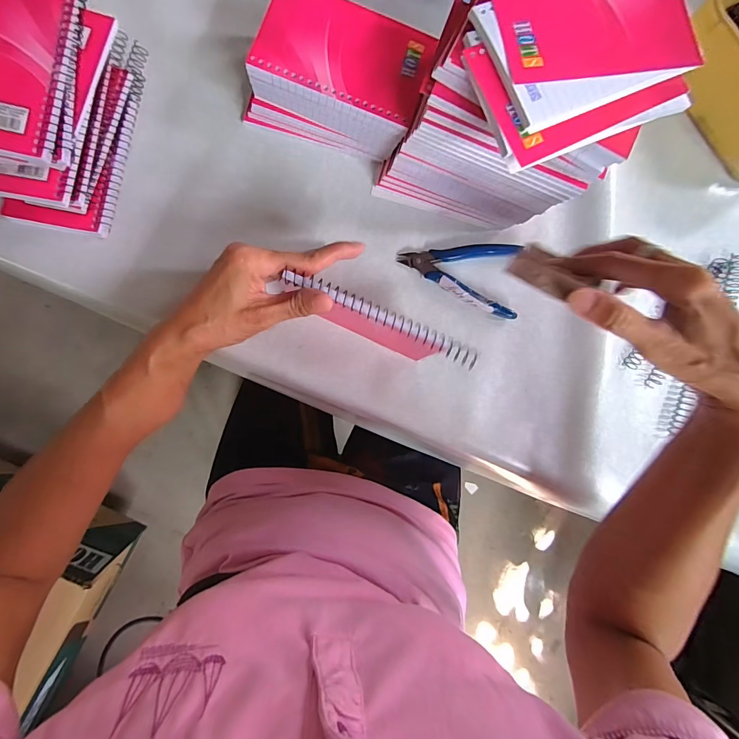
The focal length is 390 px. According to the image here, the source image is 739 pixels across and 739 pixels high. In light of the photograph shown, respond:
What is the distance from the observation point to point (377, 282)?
35.3 centimetres

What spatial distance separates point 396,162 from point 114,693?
389mm

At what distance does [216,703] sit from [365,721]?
71 mm

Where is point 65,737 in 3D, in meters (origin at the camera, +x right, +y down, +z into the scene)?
(-0.135, 0.161, 0.170)

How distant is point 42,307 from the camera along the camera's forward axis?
1.039 meters

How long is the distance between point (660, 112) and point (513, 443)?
26.6cm

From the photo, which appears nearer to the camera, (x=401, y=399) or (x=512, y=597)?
(x=401, y=399)

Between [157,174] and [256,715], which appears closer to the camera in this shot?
[256,715]

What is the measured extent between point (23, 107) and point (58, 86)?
0.029 m

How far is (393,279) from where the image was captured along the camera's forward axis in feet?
1.165

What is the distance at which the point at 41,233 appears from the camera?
302 mm

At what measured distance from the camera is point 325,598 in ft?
0.894

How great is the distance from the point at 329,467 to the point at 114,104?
16.85 inches

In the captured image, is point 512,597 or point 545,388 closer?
point 545,388

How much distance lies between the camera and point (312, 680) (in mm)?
207

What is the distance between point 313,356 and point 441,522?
0.276m

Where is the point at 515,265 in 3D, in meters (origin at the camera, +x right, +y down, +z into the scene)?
(0.097, -0.072, 0.266)

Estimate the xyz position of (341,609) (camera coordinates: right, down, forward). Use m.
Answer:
(-0.020, 0.157, 0.264)

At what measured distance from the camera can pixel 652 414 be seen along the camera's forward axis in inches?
15.57

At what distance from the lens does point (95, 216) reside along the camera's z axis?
0.308 metres

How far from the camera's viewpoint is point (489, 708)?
8.92 inches

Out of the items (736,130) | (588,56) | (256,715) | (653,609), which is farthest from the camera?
(736,130)

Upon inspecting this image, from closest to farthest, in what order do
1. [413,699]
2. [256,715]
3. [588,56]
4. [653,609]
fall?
[256,715]
[413,699]
[588,56]
[653,609]
